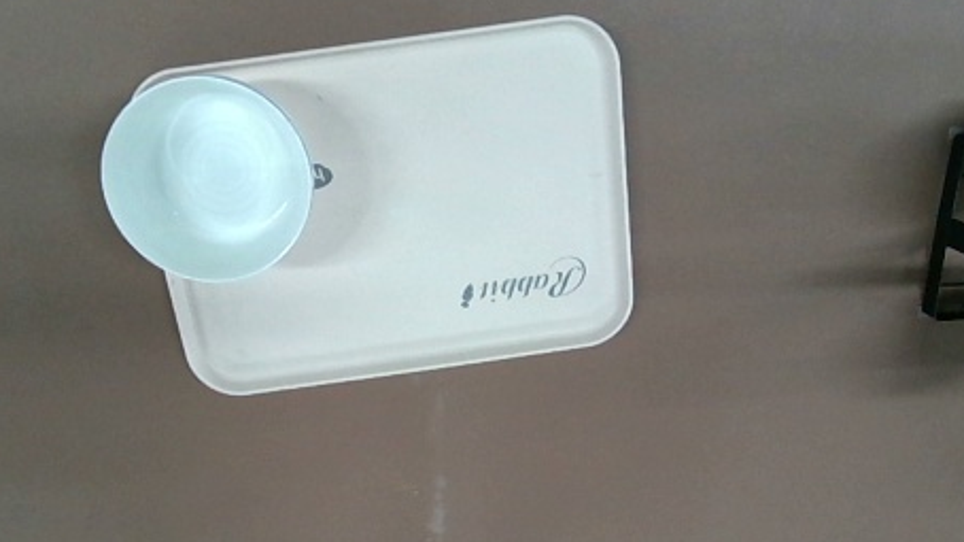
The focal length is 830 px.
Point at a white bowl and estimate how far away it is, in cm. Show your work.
Location: (207, 171)
Endpoints: (102, 179), (311, 179)
Span in pixels = 311 - 102 = 209 px
Real span: about 11.8 cm
Depth = focal length * real span / span in pixels = 830 * 11.8 / 209 = 46.9 cm
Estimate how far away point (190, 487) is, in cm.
59.9
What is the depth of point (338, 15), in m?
0.50
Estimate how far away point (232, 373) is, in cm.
57.0
